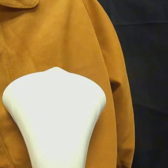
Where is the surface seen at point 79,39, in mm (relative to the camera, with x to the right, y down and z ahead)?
(-4, -69, 204)

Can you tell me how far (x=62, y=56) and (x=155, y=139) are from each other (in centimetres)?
57.6

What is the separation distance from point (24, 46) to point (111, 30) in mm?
146

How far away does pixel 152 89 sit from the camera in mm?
593

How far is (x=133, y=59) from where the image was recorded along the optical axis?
0.664 metres

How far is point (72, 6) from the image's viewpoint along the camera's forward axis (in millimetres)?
204

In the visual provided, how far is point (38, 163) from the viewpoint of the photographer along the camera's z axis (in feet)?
0.312

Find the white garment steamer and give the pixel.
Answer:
(55, 127)

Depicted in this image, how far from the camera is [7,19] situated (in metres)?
0.159

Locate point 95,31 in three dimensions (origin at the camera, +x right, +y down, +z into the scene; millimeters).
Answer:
(21, -96, 235)

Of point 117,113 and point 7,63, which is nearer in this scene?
point 7,63

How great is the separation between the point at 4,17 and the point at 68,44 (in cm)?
9.0

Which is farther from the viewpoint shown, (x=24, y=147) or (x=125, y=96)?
(x=125, y=96)

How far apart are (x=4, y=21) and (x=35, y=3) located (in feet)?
0.160

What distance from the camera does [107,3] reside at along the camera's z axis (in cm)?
72.6

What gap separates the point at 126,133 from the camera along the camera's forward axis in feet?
0.926

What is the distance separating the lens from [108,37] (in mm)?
240

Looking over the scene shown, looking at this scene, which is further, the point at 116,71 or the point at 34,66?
the point at 116,71
